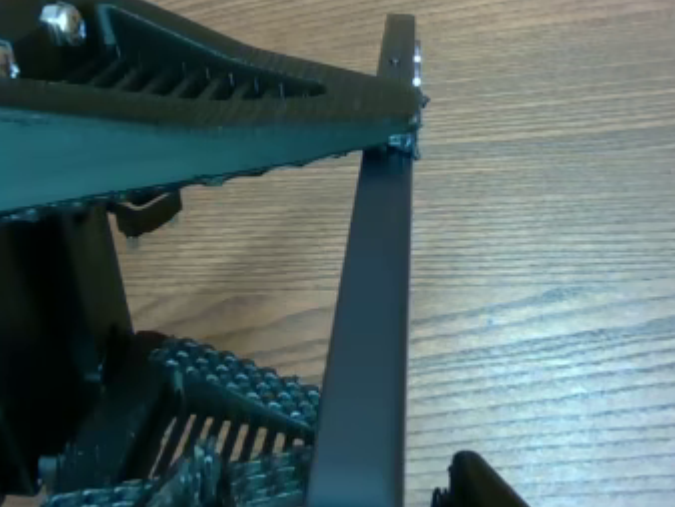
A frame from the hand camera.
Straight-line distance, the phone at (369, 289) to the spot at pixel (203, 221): 13.5 inches.
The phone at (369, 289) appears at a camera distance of 3.0 inches.
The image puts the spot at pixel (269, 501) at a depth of 5.4 inches.
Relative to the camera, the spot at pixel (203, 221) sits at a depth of 16.0 inches.
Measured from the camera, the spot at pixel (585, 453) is 12.5 inches away.
